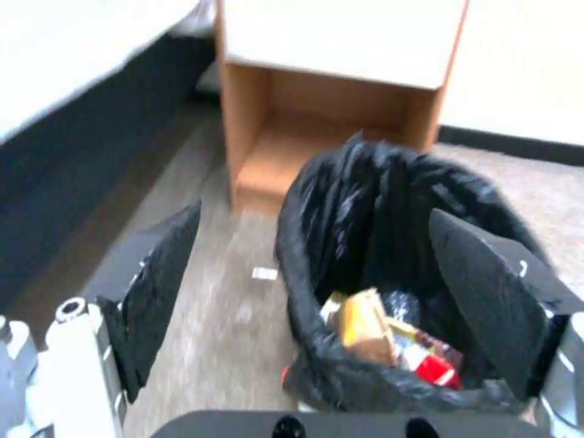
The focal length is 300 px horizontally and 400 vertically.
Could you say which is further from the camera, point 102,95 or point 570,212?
point 570,212

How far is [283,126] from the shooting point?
818 mm

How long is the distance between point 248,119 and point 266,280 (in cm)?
29.2

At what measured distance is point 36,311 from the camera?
0.536 metres

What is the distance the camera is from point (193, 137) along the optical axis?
89.5cm

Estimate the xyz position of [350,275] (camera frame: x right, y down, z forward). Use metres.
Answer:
(0.089, 0.064, 0.439)

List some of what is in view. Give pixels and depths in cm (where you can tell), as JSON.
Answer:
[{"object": "small white scrap", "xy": [264, 274], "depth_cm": 60.4}, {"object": "red-and-white carton", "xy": [434, 368]}, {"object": "bin", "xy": [340, 213], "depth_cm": 38.9}, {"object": "gold-brown wrapper", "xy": [365, 325], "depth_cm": 31.8}]

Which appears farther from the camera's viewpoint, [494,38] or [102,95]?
[494,38]

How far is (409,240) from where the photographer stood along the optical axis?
0.404 m

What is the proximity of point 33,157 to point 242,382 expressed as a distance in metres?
0.358

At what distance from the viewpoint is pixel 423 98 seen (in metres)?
0.579

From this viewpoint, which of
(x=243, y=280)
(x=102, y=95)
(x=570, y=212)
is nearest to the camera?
(x=102, y=95)

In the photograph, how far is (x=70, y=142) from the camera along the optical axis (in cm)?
37.0

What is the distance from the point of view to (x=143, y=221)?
0.682 meters

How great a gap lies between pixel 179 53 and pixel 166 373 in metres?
0.444

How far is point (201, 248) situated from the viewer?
2.102ft

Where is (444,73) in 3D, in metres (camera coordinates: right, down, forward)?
(0.243, -0.171, 0.464)

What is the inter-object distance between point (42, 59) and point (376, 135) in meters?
0.703
